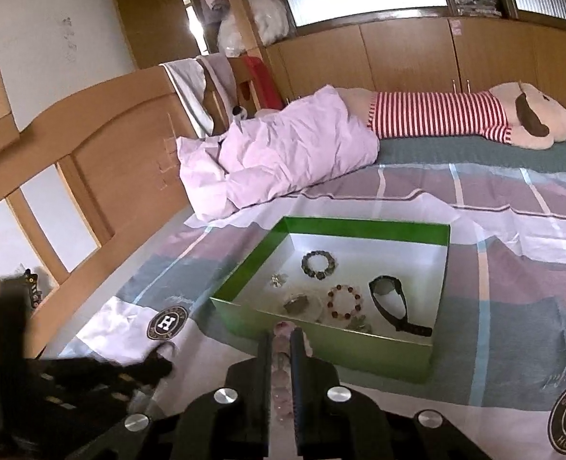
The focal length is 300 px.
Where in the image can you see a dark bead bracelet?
[319,265]

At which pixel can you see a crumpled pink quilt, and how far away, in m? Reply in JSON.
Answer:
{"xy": [287, 157], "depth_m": 0.740}

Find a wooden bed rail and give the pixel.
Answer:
(22, 181)

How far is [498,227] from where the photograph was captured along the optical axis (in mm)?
425

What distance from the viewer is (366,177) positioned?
0.737 m

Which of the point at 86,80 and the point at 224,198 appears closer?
the point at 224,198

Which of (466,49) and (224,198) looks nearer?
(224,198)

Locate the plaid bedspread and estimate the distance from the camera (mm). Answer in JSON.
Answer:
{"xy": [526, 296], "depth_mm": 285}

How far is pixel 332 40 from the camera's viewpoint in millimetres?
1090

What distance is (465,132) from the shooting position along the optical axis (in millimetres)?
858

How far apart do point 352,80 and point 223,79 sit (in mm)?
565

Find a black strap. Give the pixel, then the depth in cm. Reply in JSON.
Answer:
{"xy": [387, 299], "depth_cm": 36.9}

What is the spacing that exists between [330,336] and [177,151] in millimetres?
729

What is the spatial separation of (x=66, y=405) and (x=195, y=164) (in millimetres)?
722

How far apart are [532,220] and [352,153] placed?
47.9cm

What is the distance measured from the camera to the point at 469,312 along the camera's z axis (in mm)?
310

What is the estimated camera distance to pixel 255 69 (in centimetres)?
116.0

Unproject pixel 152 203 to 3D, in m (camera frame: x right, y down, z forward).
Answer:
(-0.347, -0.077, 0.736)

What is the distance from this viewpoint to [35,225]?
0.444 metres

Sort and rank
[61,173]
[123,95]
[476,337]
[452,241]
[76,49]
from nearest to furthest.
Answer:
[476,337] → [452,241] → [61,173] → [123,95] → [76,49]

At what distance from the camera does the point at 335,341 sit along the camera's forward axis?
0.286 m

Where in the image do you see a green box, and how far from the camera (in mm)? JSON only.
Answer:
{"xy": [320, 342], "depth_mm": 300}

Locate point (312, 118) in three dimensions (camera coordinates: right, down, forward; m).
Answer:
(0.084, -0.322, 0.804)
